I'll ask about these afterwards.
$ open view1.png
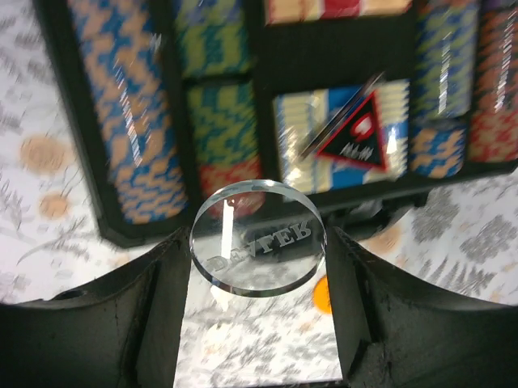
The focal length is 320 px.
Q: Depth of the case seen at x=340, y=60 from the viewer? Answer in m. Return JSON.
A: {"estimate_m": 0.201}
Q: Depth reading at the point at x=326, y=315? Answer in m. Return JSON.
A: {"estimate_m": 0.329}
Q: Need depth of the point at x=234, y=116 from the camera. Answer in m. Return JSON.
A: {"estimate_m": 0.182}
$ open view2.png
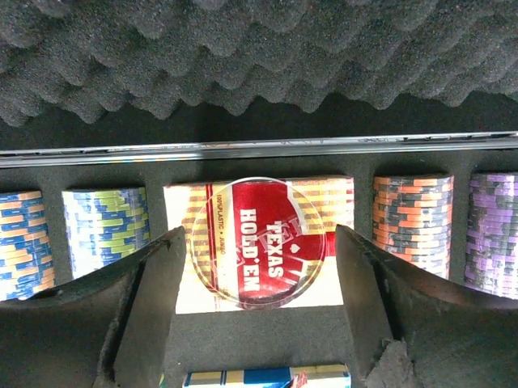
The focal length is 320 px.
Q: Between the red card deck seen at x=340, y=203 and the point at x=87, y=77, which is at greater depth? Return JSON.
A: {"estimate": "red card deck seen at x=340, y=203"}
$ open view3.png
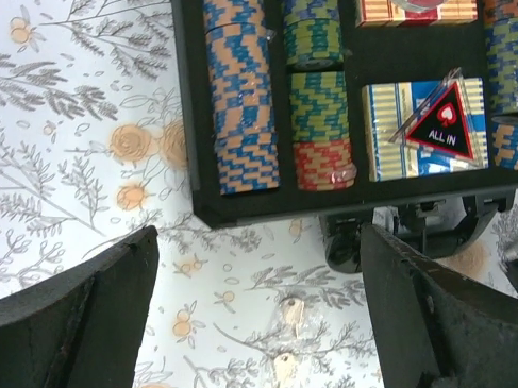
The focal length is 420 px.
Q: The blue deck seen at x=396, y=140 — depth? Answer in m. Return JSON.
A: {"estimate_m": 0.280}
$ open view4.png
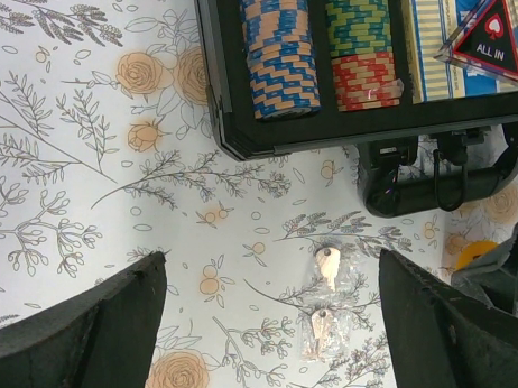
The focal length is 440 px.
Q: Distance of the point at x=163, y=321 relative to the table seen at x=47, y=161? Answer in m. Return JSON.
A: {"estimate_m": 0.123}
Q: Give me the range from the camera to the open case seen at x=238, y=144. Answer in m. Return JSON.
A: {"estimate_m": 0.247}
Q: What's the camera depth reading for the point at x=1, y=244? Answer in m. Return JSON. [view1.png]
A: {"estimate_m": 0.236}
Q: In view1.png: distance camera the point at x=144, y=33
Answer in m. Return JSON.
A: {"estimate_m": 0.165}
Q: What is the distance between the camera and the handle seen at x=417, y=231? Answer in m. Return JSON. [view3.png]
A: {"estimate_m": 0.315}
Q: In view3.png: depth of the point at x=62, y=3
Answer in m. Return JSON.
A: {"estimate_m": 0.290}
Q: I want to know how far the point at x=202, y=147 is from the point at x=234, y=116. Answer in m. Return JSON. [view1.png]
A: {"estimate_m": 0.027}
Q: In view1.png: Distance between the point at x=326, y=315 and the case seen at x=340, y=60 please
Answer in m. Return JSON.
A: {"estimate_m": 0.246}
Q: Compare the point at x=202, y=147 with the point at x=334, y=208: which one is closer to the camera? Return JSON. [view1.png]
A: {"estimate": "point at x=202, y=147"}
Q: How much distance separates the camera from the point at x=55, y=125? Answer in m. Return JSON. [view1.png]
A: {"estimate_m": 0.222}
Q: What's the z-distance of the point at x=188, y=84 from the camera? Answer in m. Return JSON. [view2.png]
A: {"estimate_m": 0.120}
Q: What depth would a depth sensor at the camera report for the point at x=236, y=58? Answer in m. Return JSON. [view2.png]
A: {"estimate_m": 0.106}
